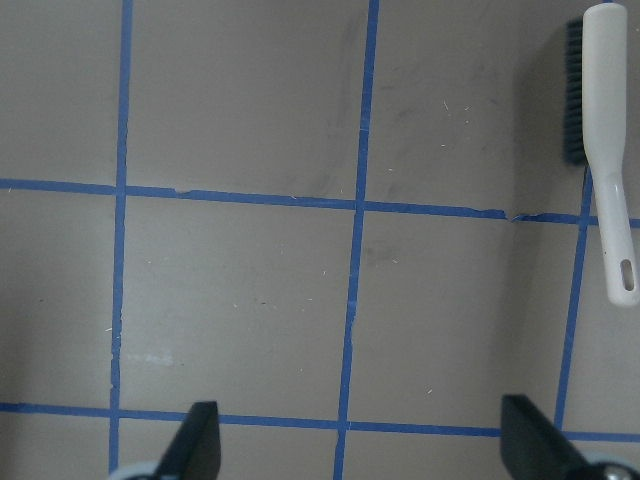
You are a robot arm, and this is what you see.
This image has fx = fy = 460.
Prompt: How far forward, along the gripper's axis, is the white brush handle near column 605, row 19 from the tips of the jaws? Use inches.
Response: The white brush handle near column 605, row 19 is 11.1 inches ahead.

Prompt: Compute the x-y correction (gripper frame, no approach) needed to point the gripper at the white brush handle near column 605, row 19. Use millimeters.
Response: Move the gripper 240 millimeters to the right and 229 millimeters up.

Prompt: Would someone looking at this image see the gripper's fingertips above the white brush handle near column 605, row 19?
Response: No.

